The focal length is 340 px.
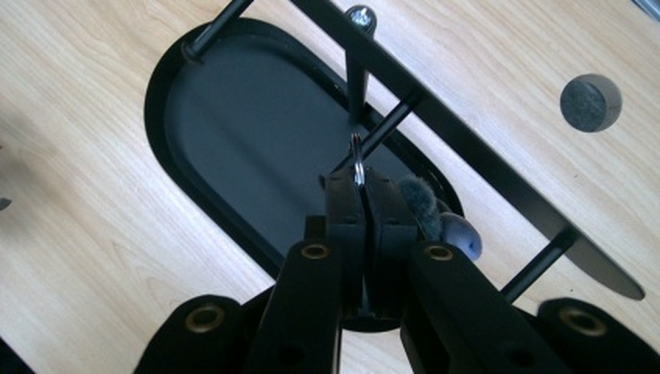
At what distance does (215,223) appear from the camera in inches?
11.90

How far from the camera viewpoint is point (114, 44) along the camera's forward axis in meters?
0.311

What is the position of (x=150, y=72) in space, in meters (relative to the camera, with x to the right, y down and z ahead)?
(-0.164, -0.105, 0.308)

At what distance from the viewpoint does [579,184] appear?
28.4 cm

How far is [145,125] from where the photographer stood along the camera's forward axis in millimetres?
296

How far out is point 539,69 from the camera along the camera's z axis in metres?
0.288

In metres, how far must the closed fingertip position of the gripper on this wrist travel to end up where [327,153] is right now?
0.186

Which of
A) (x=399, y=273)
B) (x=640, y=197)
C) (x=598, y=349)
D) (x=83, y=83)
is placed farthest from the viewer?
(x=83, y=83)

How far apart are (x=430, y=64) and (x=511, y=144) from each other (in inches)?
3.83

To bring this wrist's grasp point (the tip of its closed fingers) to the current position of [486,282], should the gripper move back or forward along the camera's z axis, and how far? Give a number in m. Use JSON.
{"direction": "back", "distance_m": 0.049}

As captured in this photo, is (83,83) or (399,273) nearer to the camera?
(399,273)

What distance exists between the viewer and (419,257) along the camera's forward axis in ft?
0.235

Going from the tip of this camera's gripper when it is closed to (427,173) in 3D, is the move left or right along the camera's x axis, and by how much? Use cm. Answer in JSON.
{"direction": "right", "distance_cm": 7.4}

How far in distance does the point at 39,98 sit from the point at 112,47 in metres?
0.085

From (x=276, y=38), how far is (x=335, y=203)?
25.6cm

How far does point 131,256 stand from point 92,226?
0.152 ft

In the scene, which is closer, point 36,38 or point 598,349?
point 598,349

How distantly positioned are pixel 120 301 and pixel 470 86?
0.367 metres

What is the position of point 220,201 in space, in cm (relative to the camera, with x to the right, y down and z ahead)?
(-9.7, 1.3, 30.1)

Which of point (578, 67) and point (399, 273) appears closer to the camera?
point (399, 273)

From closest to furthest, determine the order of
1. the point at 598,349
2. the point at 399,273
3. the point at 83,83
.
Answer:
the point at 598,349 < the point at 399,273 < the point at 83,83

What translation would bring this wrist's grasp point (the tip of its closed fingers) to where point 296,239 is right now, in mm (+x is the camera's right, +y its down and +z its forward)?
(-38, 39, 184)

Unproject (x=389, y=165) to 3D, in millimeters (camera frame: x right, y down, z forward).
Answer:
(52, -18, 291)

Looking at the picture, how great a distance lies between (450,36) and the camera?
0.293m

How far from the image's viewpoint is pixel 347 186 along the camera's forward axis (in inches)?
3.96

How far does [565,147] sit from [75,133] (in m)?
0.438

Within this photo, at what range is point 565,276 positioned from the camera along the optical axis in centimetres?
28.3
